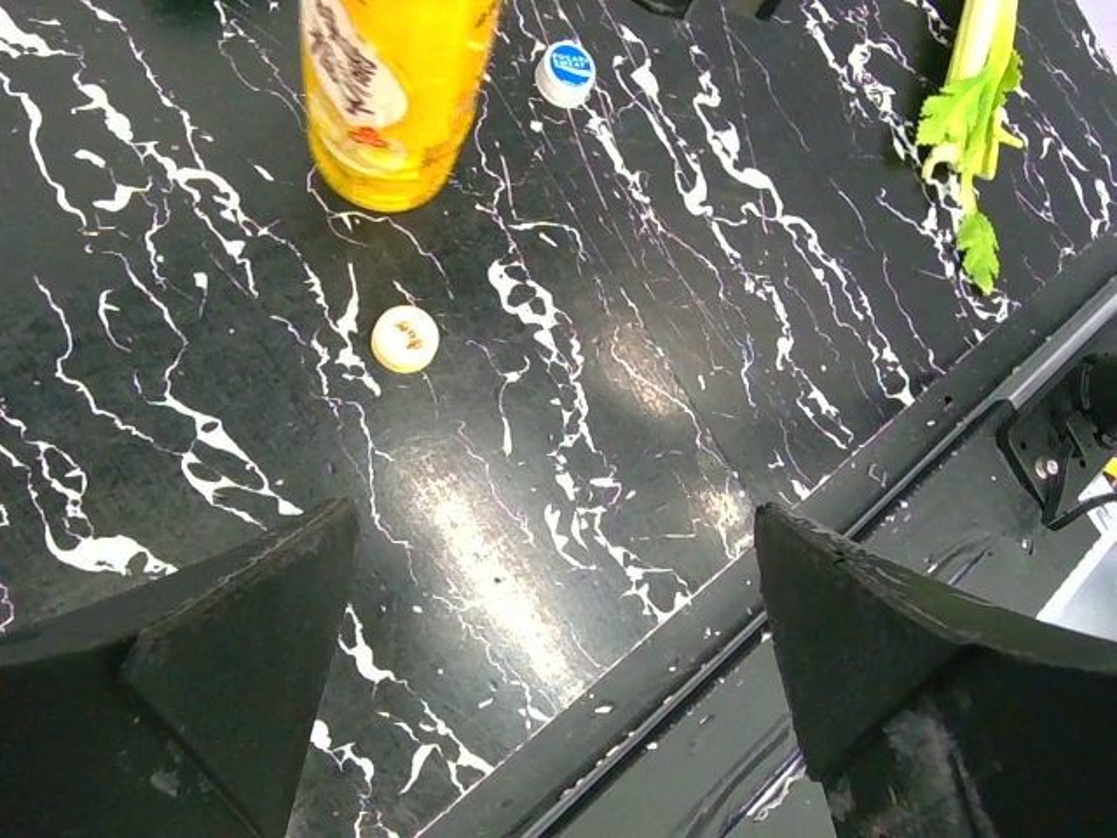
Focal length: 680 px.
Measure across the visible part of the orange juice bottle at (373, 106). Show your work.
Actual span ~ 6.7 cm
Edge pixels: (308, 106), (473, 106)
Span in the image = 473 - 308 = 165 px
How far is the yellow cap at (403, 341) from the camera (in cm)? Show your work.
Actual span ~ 3.1 cm
Edge pixels: (390, 368), (420, 309)
Span in the image = sqrt((420 - 390)**2 + (368 - 309)**2) = 66 px
Depth = focal length * actual span / span in the image = 680 * 3.1 / 66 = 31.9 cm
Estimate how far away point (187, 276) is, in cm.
29.8
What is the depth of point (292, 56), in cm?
32.8
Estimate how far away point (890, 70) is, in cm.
47.0
